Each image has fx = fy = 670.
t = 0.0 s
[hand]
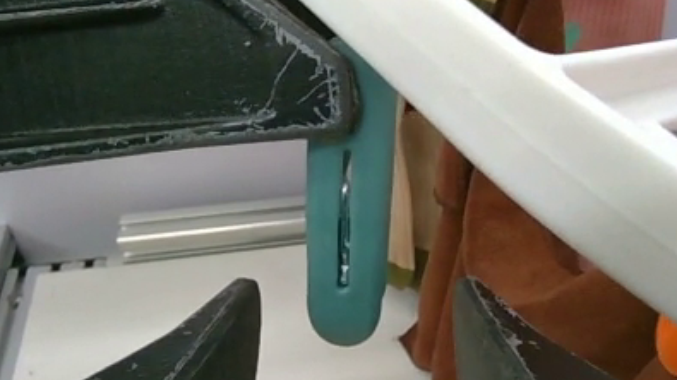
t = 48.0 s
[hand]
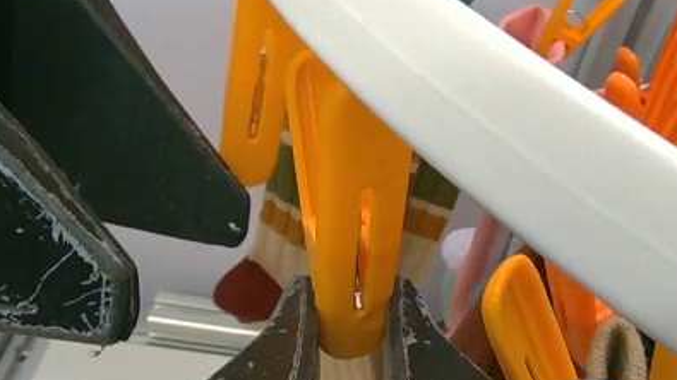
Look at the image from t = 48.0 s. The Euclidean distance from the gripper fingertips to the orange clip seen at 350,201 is 4.2 cm.
